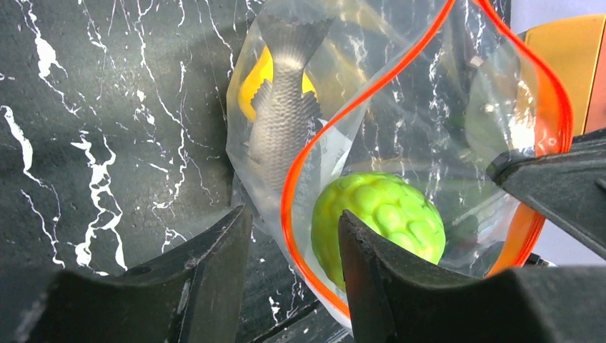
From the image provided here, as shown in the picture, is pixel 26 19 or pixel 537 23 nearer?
pixel 26 19

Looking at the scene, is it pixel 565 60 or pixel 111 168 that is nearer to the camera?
pixel 111 168

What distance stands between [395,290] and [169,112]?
10.79 inches

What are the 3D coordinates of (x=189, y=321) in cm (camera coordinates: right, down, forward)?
(-2.4, 3.2, 6.8)

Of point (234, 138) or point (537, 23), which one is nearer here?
point (234, 138)

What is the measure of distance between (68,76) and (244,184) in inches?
6.66

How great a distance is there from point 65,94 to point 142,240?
0.140 meters

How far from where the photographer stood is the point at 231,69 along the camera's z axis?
30.9cm

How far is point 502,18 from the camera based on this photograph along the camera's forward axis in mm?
559

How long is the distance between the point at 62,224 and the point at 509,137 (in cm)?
31.5

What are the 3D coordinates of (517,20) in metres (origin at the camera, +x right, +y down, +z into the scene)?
(0.419, -0.295, 0.582)

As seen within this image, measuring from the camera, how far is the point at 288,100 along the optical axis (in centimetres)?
24.3

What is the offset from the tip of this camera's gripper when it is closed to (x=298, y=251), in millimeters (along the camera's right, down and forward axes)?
(2, 23, 19)

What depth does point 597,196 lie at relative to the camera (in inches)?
5.01

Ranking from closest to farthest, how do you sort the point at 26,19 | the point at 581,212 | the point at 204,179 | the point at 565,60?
the point at 581,212 < the point at 26,19 < the point at 204,179 < the point at 565,60

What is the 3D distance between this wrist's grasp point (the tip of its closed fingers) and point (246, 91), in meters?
0.159

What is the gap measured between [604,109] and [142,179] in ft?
1.726

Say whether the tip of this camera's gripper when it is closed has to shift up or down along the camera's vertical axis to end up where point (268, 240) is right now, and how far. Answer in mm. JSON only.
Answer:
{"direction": "down", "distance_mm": 59}

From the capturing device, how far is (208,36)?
0.292 meters

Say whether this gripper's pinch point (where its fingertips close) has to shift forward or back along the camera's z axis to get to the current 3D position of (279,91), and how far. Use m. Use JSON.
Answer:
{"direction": "forward", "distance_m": 0.095}

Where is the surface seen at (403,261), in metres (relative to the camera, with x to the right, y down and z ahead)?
(0.028, 0.023, 0.082)

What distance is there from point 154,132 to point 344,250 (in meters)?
0.227

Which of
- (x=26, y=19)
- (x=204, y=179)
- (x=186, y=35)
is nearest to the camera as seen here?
(x=26, y=19)

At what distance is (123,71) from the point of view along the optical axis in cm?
26.0

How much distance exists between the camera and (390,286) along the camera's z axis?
0.217 ft

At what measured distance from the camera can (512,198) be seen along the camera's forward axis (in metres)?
0.144

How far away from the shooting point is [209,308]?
82 millimetres
